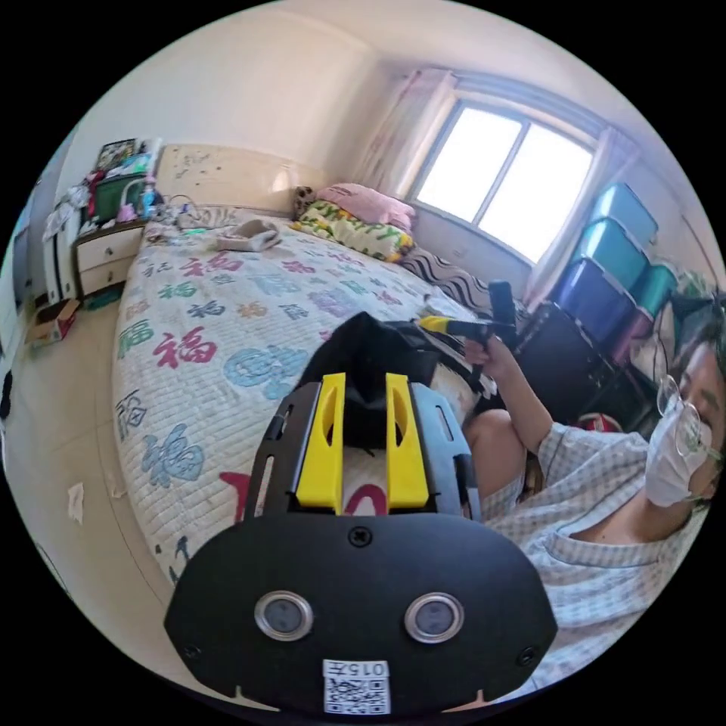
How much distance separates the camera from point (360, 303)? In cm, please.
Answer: About 69.4cm
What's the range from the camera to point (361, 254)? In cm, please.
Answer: About 140.3cm
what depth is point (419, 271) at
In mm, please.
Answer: About 1558mm
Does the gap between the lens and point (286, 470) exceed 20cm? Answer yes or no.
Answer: No
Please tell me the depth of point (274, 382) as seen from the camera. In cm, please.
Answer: About 34.6cm
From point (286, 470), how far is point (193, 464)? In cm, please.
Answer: About 23.2cm
